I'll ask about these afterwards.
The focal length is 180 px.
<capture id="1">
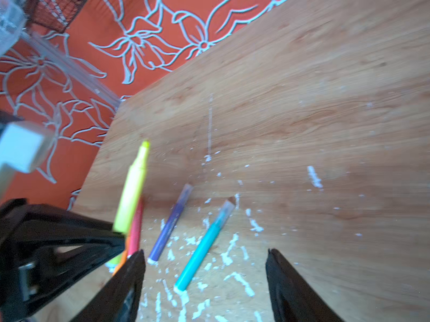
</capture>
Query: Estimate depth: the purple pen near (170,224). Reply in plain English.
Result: It's roughly 30.5 centimeters from the lens.
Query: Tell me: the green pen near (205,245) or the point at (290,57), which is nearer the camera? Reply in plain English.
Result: The green pen near (205,245).
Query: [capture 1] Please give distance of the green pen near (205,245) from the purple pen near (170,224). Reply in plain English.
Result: Approximately 8.3 centimeters.
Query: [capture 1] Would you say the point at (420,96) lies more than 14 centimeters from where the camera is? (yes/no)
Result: yes
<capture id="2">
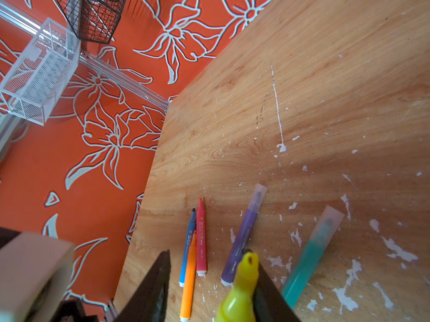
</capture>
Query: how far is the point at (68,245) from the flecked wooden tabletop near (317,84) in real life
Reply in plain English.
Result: roughly 29.4 centimeters
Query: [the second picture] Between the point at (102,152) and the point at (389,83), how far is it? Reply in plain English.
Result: About 74.6 centimeters apart.
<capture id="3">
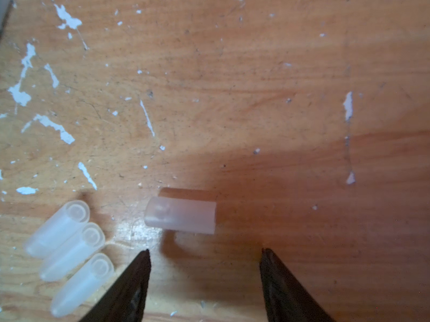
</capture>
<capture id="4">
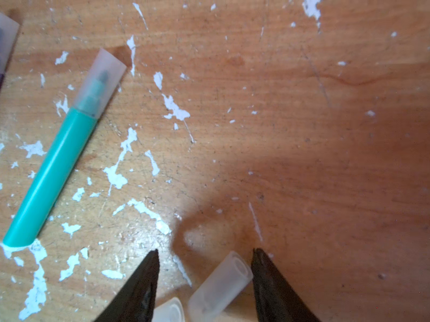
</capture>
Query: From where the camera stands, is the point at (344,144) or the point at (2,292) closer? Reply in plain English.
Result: The point at (344,144).
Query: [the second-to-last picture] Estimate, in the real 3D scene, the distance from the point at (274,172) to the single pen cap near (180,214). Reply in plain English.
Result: That's roughly 5.4 centimeters.
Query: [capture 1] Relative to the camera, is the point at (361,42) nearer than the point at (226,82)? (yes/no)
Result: yes
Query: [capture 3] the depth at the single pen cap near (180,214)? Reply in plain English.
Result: Roughly 9.7 centimeters from the viewpoint.
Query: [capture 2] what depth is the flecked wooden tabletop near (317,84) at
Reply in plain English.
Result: The camera is 24.7 centimeters from the flecked wooden tabletop near (317,84).
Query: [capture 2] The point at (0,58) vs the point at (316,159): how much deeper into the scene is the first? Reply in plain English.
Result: Depth difference is 29.5 centimeters.
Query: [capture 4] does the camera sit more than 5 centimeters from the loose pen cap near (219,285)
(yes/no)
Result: yes
